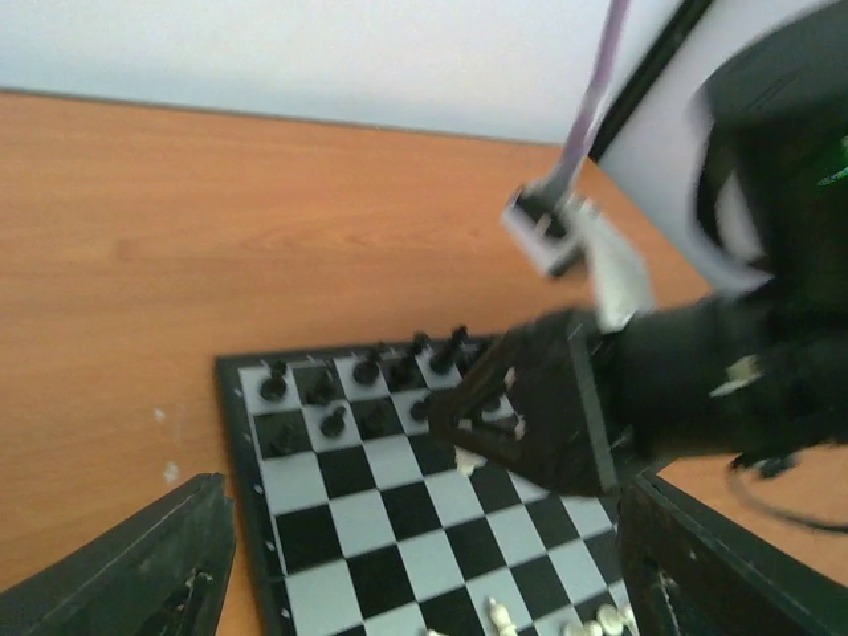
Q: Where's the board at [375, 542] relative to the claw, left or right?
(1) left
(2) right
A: (1)
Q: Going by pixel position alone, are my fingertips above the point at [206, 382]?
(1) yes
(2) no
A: (2)
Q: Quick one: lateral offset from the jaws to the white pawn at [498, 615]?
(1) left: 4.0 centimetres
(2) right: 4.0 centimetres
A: (2)
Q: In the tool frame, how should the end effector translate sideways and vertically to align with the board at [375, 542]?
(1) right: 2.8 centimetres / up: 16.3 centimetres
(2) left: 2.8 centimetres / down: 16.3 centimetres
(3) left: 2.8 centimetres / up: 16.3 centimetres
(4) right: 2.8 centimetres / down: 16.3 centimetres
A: (2)
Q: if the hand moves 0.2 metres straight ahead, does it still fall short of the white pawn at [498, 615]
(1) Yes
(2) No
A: (2)
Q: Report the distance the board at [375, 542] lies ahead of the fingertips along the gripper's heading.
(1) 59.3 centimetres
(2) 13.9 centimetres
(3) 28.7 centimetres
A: (2)
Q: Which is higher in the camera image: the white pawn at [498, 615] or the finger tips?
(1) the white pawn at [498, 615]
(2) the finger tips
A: (2)
